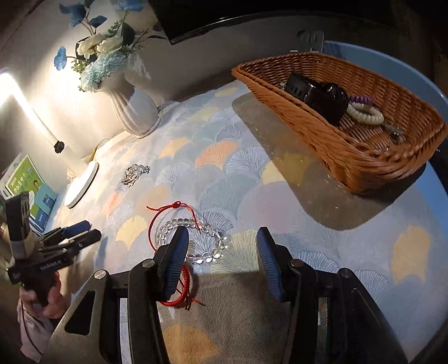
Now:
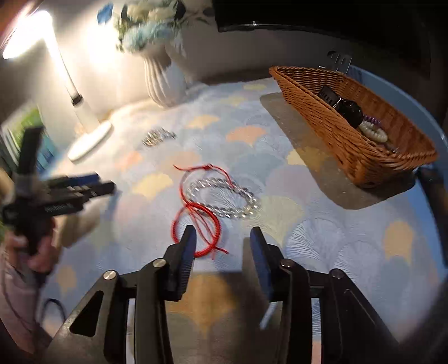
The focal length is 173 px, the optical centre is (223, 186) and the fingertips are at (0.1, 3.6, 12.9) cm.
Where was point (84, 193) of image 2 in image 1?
[71, 246]
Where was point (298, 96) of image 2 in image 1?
[264, 95]
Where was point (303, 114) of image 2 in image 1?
[278, 113]
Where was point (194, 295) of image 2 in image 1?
[175, 343]
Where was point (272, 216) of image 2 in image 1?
[244, 256]
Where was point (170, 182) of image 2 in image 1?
[144, 225]
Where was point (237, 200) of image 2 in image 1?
[206, 241]
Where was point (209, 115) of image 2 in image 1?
[180, 138]
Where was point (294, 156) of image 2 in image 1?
[271, 171]
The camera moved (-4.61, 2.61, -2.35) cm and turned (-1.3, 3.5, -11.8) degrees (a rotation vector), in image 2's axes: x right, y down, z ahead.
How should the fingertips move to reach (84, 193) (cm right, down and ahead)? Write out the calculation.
Same point in image 1: (71, 246)
Lens distortion: too large to triangulate
Estimated depth ~ 15.7 cm
Right of the camera ~ -16.7 cm
Down from the camera ~ 0.8 cm
From the fingertips = (right, down, depth) - fingertips = (-16.7, 0.8, 15.7) - (0.1, 3.6, 12.9) = (-16.8, -2.8, 2.8) cm
Between the fingers? no
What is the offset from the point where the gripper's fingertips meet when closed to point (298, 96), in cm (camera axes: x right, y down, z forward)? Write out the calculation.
Same point in image 1: (264, 95)
Lens distortion: too large to triangulate
Estimated depth ~ 20.6 cm
Right of the camera ~ 10.8 cm
Down from the camera ~ -12.9 cm
From the fingertips = (right, down, depth) - fingertips = (10.8, -12.9, 20.6) - (0.1, 3.6, 12.9) = (10.7, -16.5, 7.7) cm
Between the fingers? no
